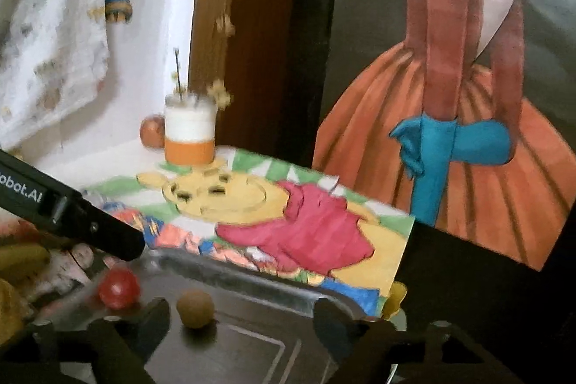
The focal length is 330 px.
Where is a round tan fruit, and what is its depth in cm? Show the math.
Position in the image: (195, 309)
Endpoints: (188, 291), (204, 328)
Span in pixels = √((204 − 188)² + (328 − 291)²) = 40 px
Real span ≈ 2.8 cm
Depth = focal length × real span / span in pixels = 330 × 2.8 / 40 = 23.1 cm
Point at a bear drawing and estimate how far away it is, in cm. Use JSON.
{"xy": [281, 226], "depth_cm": 35.4}
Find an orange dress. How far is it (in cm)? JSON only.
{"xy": [470, 194], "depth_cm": 52.9}
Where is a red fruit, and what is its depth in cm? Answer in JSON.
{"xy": [119, 288], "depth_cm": 22.1}
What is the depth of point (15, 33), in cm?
30.8
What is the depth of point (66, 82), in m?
0.394
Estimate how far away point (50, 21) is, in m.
0.331
